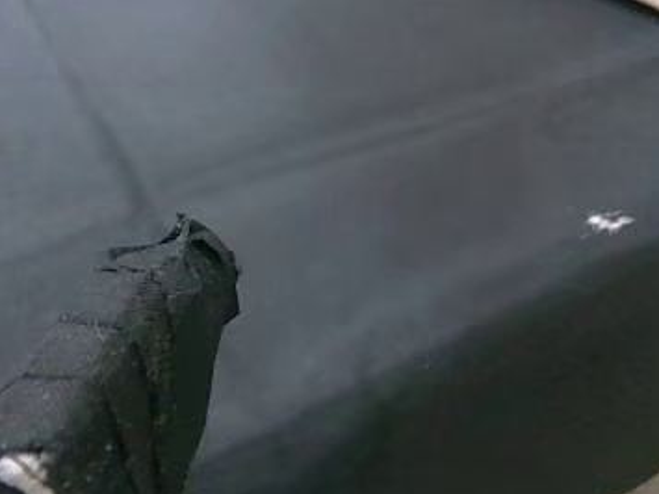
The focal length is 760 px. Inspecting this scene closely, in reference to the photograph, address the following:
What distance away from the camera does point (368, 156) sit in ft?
0.75

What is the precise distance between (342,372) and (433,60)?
137 millimetres

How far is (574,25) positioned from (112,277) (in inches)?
9.86

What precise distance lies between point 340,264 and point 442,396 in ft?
0.14

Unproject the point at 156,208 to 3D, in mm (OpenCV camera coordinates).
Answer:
(-46, -11, 212)

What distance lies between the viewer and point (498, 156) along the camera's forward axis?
0.23m

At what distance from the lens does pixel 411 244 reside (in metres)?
0.20

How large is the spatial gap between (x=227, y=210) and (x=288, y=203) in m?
0.02

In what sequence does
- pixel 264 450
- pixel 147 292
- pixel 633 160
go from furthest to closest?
pixel 633 160 → pixel 264 450 → pixel 147 292

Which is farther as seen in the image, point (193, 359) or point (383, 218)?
point (383, 218)

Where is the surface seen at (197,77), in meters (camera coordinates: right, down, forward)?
(-0.045, -0.058, 0.261)

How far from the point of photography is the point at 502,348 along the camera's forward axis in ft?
0.61

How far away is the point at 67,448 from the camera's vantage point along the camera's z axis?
0.07 m

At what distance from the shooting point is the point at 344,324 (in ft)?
0.60

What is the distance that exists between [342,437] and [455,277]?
0.163ft

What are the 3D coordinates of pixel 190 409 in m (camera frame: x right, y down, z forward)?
(-0.016, 0.018, 0.090)

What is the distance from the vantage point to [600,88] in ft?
0.83

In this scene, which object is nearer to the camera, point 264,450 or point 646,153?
point 264,450

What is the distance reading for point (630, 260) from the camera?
0.20 meters

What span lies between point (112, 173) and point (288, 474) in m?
0.10

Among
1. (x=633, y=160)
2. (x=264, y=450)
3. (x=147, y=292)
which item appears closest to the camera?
(x=147, y=292)

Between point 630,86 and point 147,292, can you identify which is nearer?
point 147,292

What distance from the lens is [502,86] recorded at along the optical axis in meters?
0.26
